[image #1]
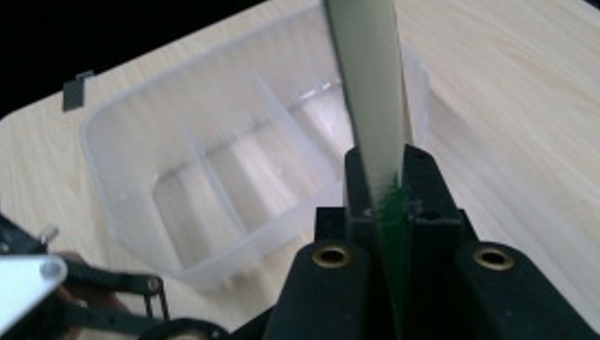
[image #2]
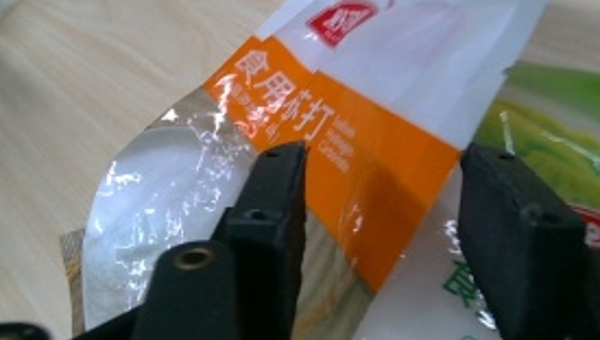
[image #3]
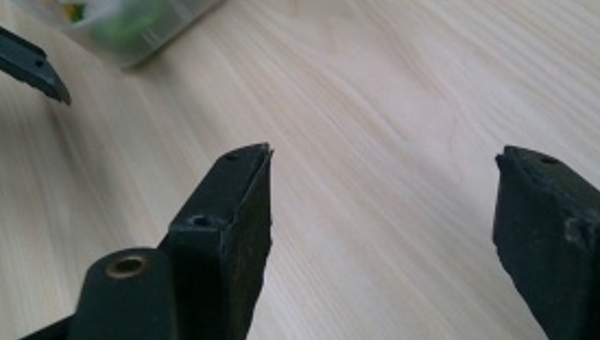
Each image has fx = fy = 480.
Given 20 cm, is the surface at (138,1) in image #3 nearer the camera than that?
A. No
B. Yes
A. No
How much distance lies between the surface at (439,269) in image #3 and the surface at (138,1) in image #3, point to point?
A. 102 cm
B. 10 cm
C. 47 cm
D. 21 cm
D. 21 cm
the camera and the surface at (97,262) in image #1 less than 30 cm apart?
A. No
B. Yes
A. No
